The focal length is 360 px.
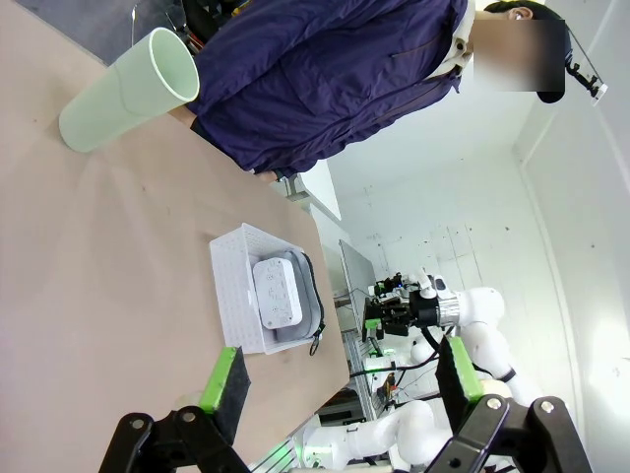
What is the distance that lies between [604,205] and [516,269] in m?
1.299

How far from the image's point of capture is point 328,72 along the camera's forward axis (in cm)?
64.7

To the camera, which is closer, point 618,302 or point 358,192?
point 618,302

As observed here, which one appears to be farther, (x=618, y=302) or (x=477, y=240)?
(x=477, y=240)

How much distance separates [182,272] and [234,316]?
111mm

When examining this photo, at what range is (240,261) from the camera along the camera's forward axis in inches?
21.75

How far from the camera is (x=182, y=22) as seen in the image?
2.142m

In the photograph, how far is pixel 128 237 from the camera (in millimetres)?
407

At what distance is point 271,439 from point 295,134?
617 millimetres

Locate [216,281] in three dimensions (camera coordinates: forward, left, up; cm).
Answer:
(57.3, 16.4, -6.5)

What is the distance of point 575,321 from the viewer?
2.670 meters

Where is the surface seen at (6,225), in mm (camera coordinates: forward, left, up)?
(240, 286, 16)

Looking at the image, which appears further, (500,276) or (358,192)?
(358,192)

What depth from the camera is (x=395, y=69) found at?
2.156 ft

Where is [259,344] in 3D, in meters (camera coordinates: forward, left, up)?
(0.523, 0.085, -0.155)

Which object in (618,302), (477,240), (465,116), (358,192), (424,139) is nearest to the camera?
(618,302)

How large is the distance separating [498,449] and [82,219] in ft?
1.360

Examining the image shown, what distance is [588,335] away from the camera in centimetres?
244.5

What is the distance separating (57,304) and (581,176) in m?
3.061

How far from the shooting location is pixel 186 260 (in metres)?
0.516

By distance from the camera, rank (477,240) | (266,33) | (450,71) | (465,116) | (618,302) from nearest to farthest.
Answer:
(266,33) → (450,71) → (618,302) → (465,116) → (477,240)

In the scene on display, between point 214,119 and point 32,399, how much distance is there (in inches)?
24.85

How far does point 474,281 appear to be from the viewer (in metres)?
3.262
